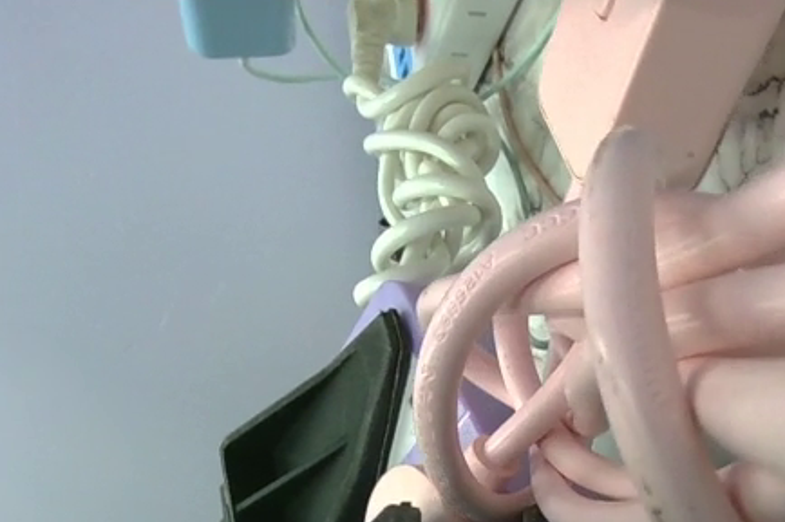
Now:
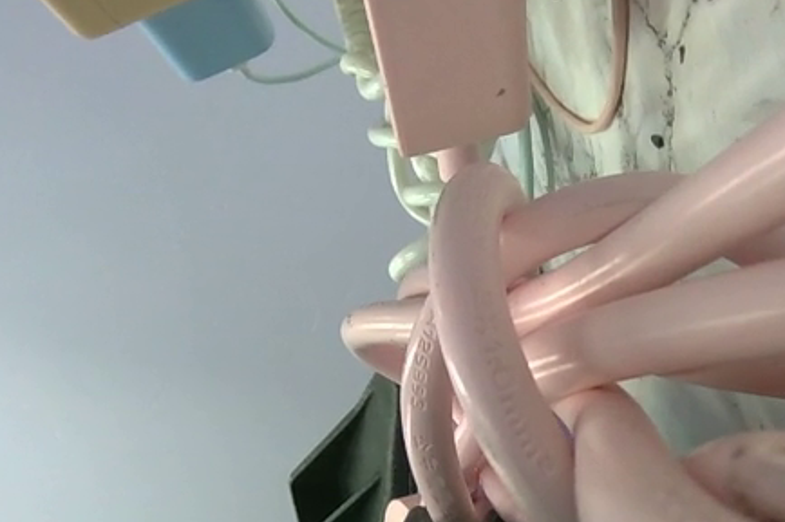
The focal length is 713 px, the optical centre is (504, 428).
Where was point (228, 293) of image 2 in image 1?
[68, 252]
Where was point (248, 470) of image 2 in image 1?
[38, 449]
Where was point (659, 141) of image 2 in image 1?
hidden
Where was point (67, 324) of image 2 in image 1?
out of view
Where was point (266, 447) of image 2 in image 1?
[68, 428]
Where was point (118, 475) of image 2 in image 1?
out of view
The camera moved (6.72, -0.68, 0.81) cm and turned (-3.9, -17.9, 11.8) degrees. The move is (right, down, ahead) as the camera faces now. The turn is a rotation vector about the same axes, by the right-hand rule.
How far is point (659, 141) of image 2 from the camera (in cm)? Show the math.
In image 1: hidden, so can't triangulate
Estimated depth ≈ 16.6 cm
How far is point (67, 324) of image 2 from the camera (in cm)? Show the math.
In image 1: out of view, so can't triangulate
Estimated depth ≈ 71.5 cm
